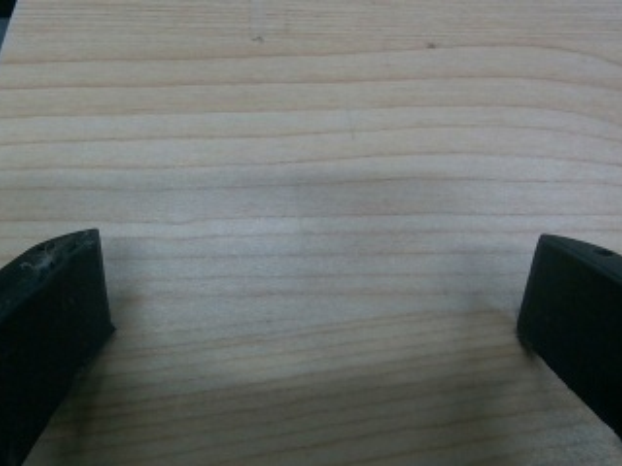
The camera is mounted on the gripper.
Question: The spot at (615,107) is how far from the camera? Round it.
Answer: about 13 cm

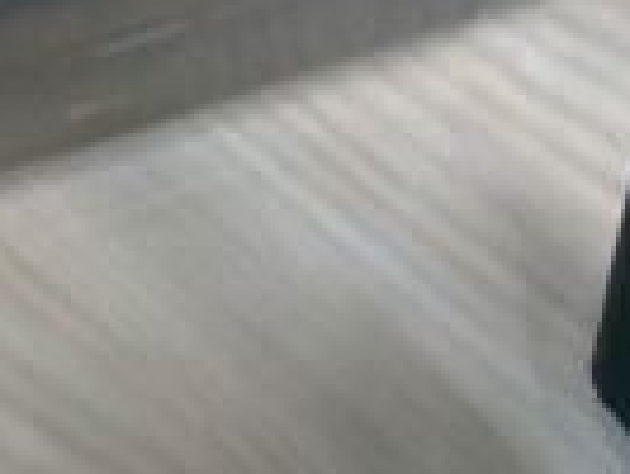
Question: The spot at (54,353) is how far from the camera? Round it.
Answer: about 11 cm

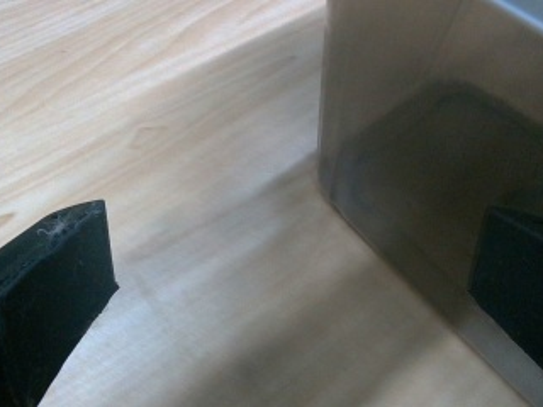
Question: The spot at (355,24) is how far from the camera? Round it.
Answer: about 9 cm

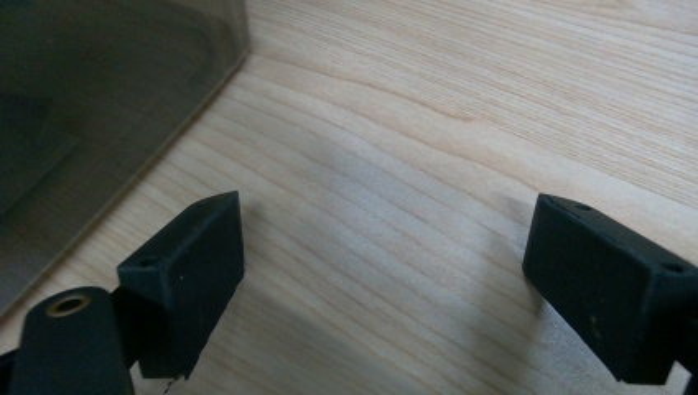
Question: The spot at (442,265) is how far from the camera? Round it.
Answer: about 10 cm

